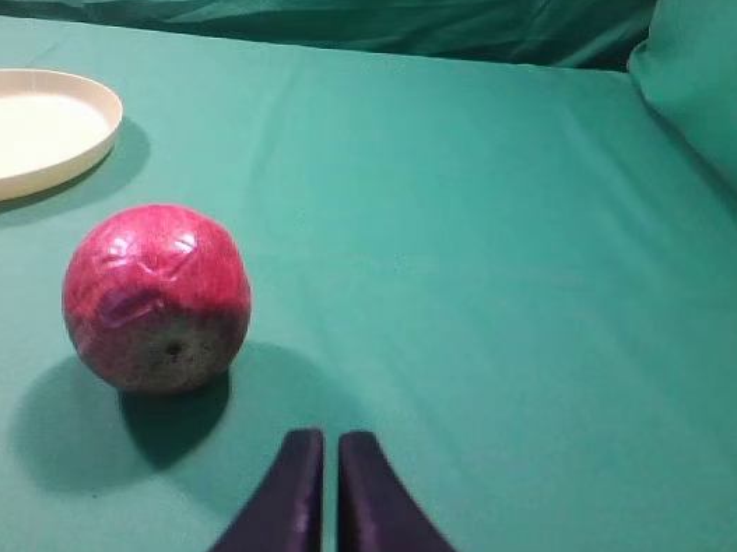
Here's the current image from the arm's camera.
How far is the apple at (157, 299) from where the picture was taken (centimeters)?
26.7 centimeters

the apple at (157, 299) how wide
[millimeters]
74 millimeters

